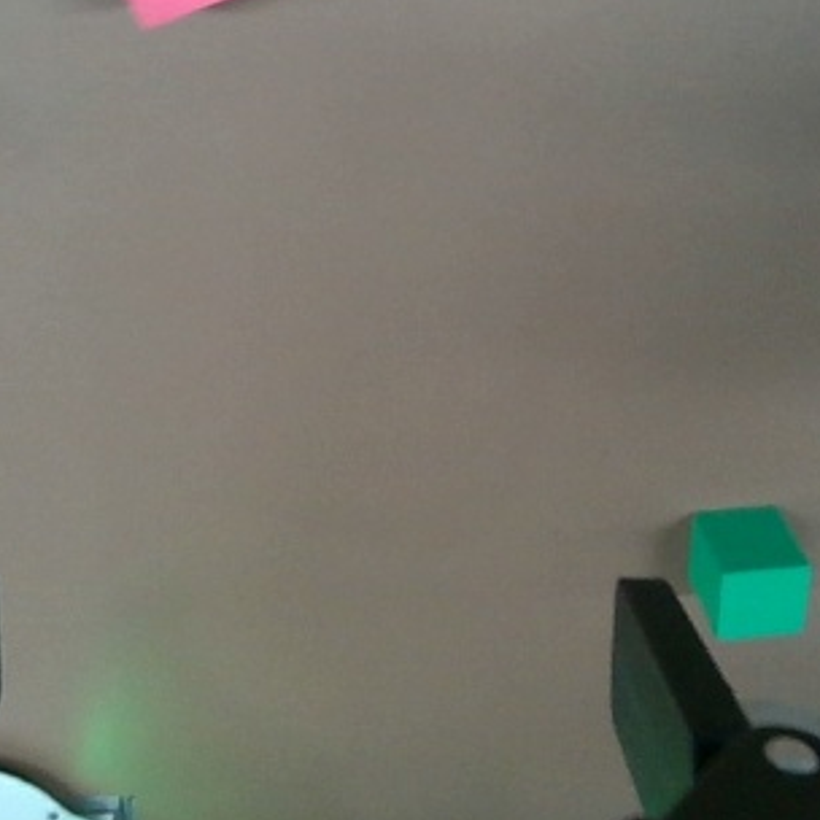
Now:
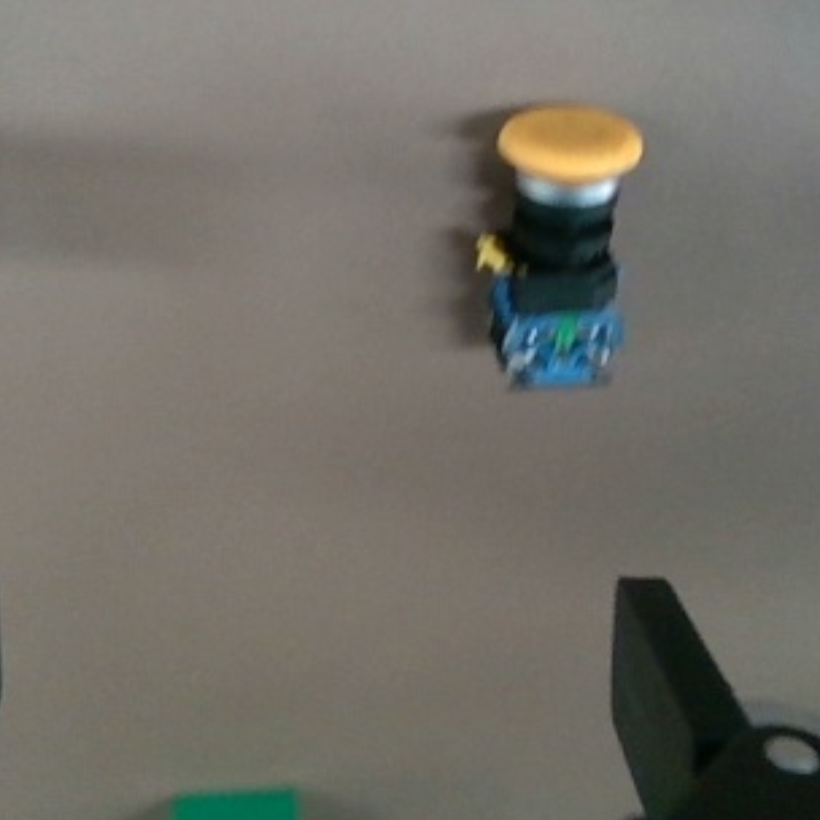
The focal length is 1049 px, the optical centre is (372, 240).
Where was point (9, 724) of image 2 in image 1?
[593, 458]
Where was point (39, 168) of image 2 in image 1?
[664, 70]
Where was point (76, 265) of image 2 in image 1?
[678, 130]
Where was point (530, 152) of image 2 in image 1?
out of view
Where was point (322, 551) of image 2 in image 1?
[810, 320]
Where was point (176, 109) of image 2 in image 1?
[749, 25]
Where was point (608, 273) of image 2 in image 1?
out of view
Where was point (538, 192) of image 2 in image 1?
out of view
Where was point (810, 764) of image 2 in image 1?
on the gripper
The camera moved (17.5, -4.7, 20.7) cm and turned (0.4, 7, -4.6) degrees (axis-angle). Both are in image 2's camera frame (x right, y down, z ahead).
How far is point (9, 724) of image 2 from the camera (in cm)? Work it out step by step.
Same point in image 1: (593, 458)
Lens distortion: small
With the camera's turn undone = (593, 458) rotated by (-0.4, -7, 4.6) degrees = (444, 474)
Shift in x = 444 − 9 = 435 px
Pixels from centre = 444 − 372 = 72 px
Depth = (focal length × move right − pixels from centre × move ahead) / shift = (1049 × 17.5 − 72 × 20.7) / 435 = (18357.5 − 1490.4) / 435 = 16867.1 / 435 = 38.8 cm
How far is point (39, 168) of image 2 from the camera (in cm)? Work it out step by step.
Same point in image 1: (664, 70)
Lens distortion: small
With the camera's turn undone = (664, 70) rotated by (-0.4, -7, 4.6) degrees = (542, 100)
Shift in x = 542 − 39 = 503 px
Pixels from centre = 542 − 372 = 170 px
Depth = (focal length × move right − pixels from centre × move ahead) / shift = (1049 × 17.5 − 170 × 20.7) / 503 = (18357.5 − 3519) / 503 = 14838.5 / 503 = 29.5 cm
